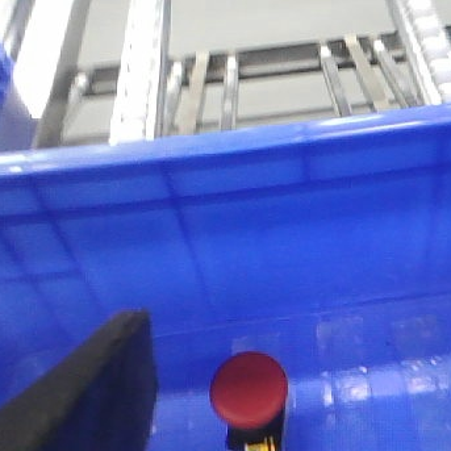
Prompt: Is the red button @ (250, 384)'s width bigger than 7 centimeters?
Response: No

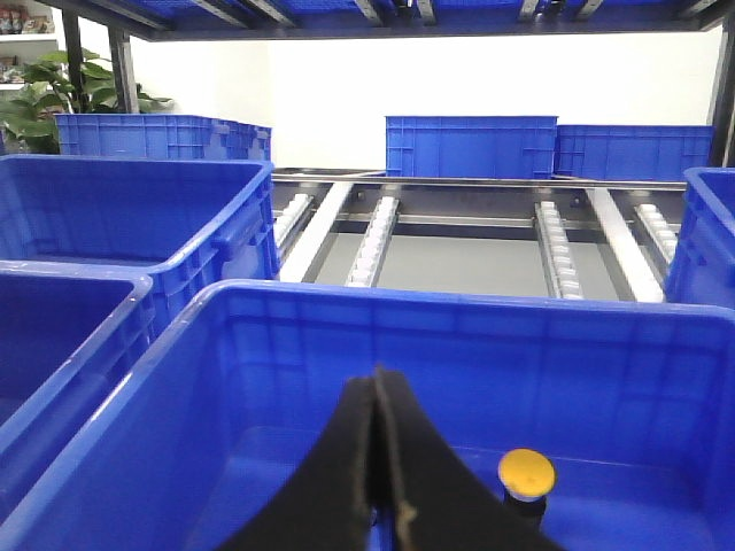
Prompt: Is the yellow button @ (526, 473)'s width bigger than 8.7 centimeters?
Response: No

